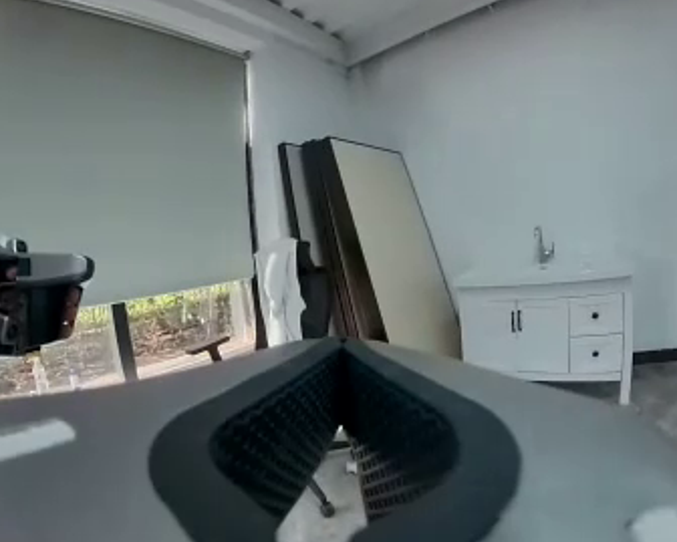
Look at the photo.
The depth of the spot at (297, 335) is 162 cm.
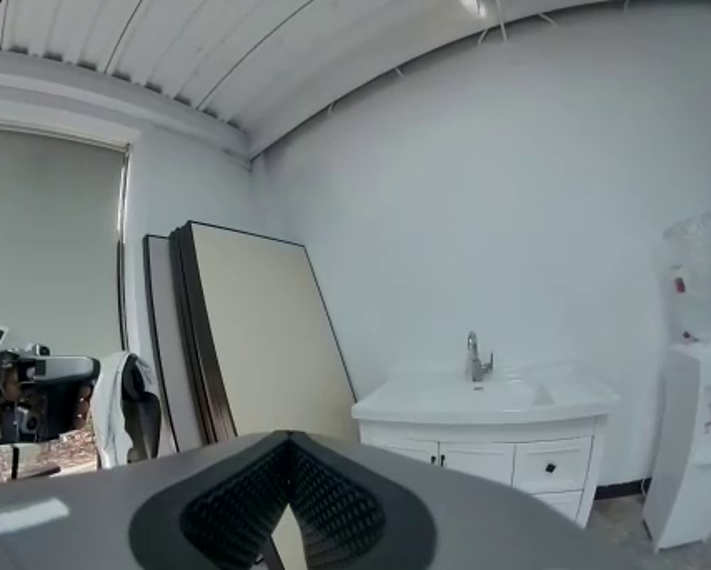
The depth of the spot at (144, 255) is 109 cm.
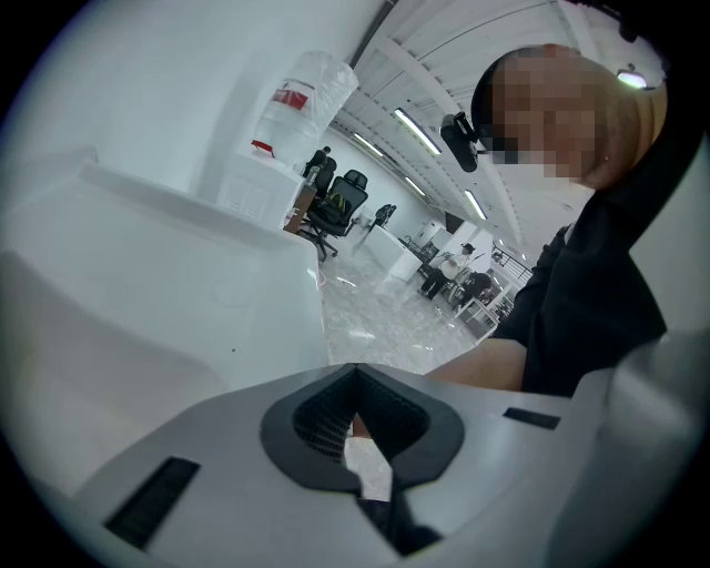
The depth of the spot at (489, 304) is 440 cm.
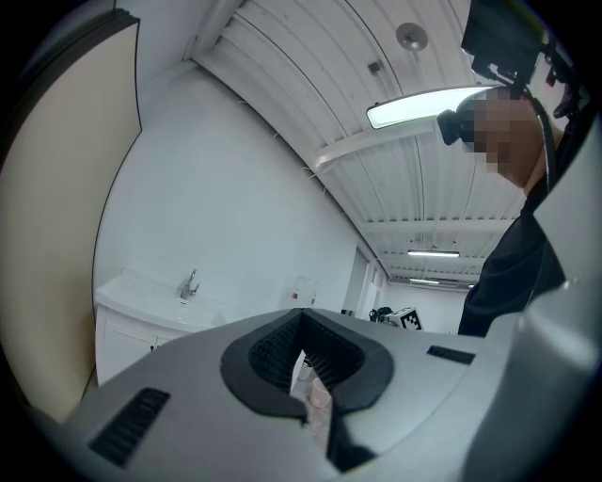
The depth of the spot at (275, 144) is 157 cm.
